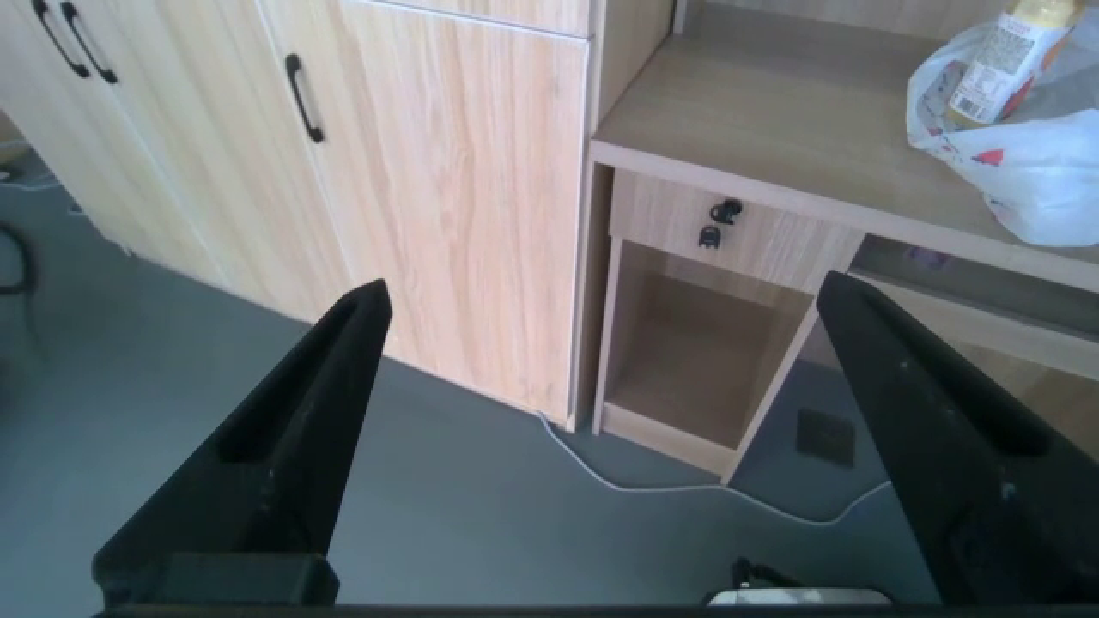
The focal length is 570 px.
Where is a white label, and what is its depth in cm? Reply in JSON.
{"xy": [1017, 45], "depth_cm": 57.6}
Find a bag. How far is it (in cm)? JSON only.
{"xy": [1027, 157], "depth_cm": 50.4}
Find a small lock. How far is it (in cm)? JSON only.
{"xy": [730, 206], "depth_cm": 61.5}
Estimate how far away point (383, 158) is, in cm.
76.4
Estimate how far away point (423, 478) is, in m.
1.064
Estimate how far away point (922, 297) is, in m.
0.609
